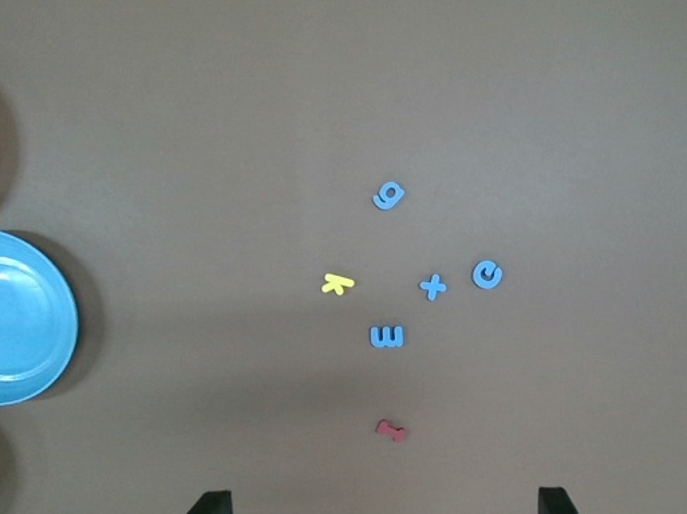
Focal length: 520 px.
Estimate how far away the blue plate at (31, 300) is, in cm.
58.6
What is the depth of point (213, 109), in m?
0.565
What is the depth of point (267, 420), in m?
0.614
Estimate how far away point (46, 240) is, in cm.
58.1
